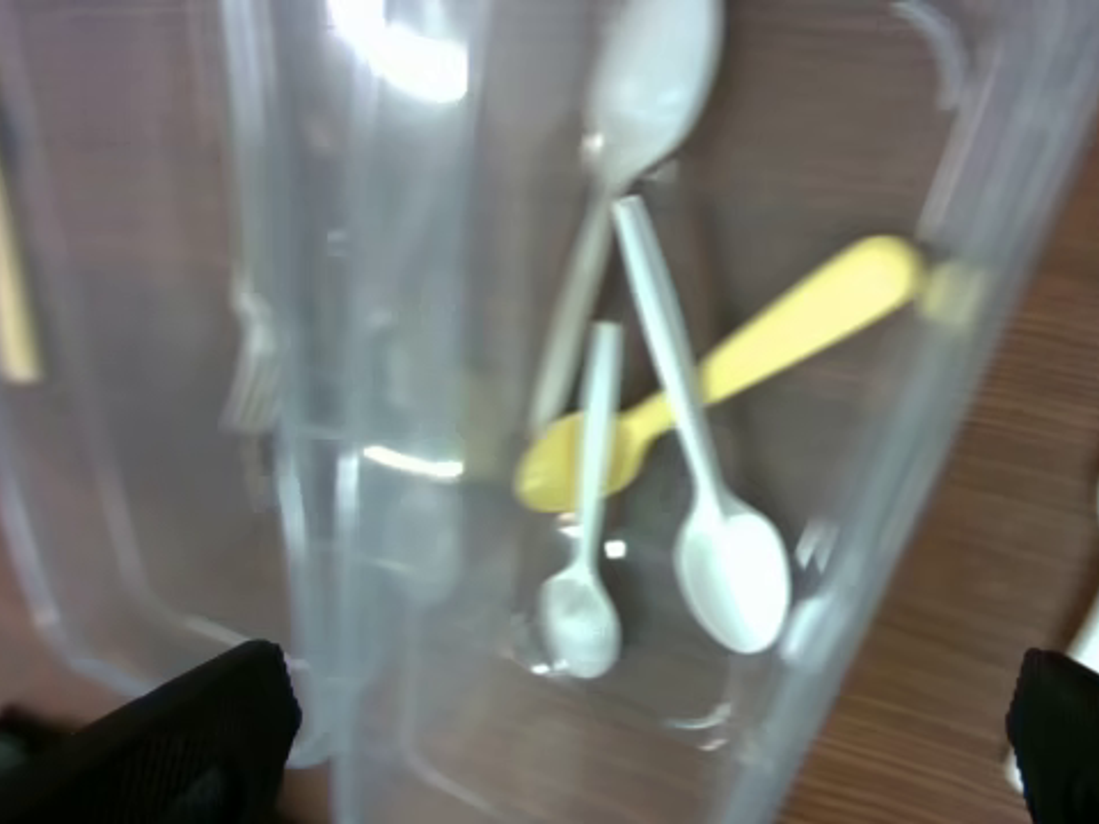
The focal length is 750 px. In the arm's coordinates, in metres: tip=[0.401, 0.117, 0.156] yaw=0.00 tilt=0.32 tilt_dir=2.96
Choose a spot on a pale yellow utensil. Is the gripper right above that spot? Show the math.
Pale yellow utensil: pixel (857, 287)
Spot straight below the gripper: (807, 351)
Gap right in the image ≈ 0.013 m
Gap up in the image ≈ 0.021 m
Image right, in the arm's axes = (cos(yaw), sin(yaw)) = (cos(0.00), sin(0.00)) = (1.000, 0.000)
Image up, in the arm's axes = (-sin(yaw), cos(yaw)) = (0.000, 1.000)
Move = gap right × image right + gap up × image up = 0.013 × (1.000, 0.000) + 0.021 × (0.000, 1.000) = (0.013, 0.021) m
Target = tip + move = (0.401, 0.117) + (0.013, 0.021) = (0.414, 0.138) m
Length of the move = √(0.013² + 0.021²) = 0.025 m
Lined up (within 0.02 m)? 0.025 ≥ 0.02, so no
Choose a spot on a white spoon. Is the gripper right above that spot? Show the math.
White spoon: pixel (731, 559)
Spot straight below the gripper: (807, 351)
Gap right in the image ≈ -0.021 m
Gap up in the image ≈ -0.083 m
Image right, in the arm's axes = (cos(yaw), sin(yaw)) = (cos(0.00), sin(0.00)) = (1.000, 0.000)
Image up, in the arm's axes = (-sin(yaw), cos(yaw)) = (0.000, 1.000)
Move = gap right × image right + gap up × image up = -0.021 × (1.000, 0.000) + (-0.083) × (0.000, 1.000) = (-0.021, -0.083) m
Target = tip + move = (0.401, 0.117) + (-0.021, -0.083) = (0.380, 0.034) m
Length of the move = √((-0.021)² + (-0.083)²) = 0.086 m
Lined up (within 0.02 m)? 0.086 ≥ 0.02, so no
